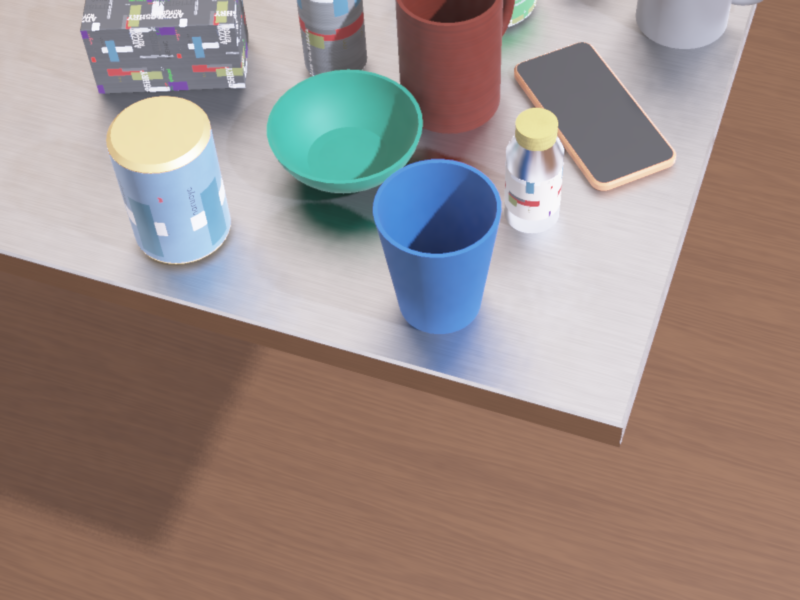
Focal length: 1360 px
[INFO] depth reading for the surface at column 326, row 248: 1034 mm
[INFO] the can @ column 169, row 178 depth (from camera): 951 mm
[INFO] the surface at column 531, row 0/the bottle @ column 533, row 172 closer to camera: the bottle @ column 533, row 172
